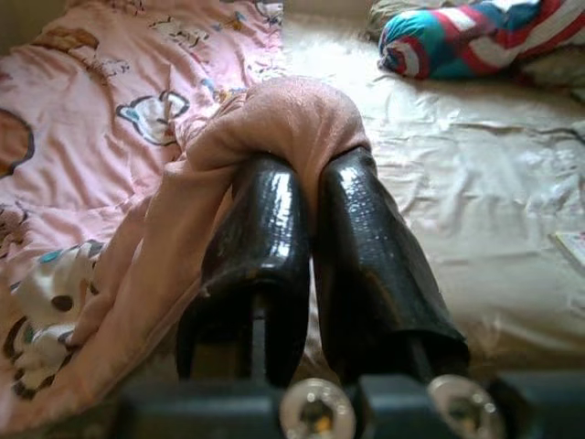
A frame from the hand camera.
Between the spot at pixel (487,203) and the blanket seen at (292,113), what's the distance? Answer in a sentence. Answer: They're about 0.747 m apart.
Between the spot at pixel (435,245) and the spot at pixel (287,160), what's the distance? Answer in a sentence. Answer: They're about 0.585 m apart.
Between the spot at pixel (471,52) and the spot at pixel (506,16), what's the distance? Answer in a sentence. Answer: They're about 0.147 m apart.
